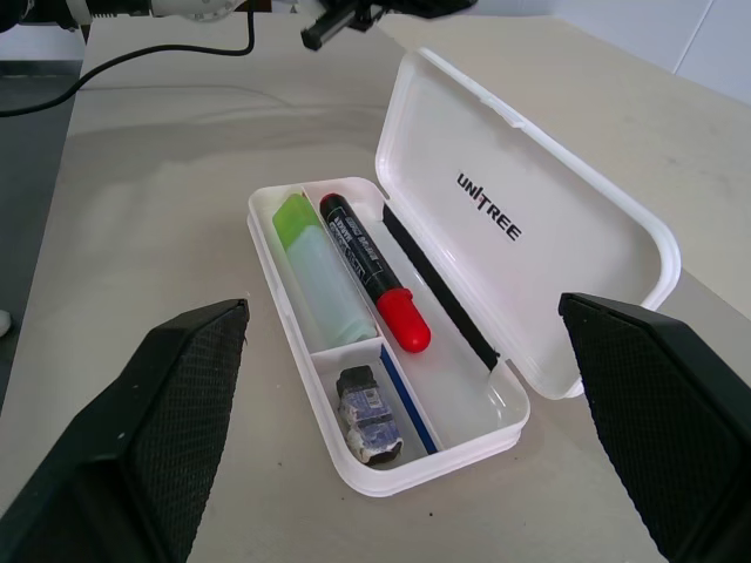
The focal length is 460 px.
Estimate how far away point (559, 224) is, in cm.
18.9
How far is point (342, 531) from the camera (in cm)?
16.7
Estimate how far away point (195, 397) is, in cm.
7.2
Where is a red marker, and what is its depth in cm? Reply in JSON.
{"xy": [392, 299], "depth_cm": 23.2}
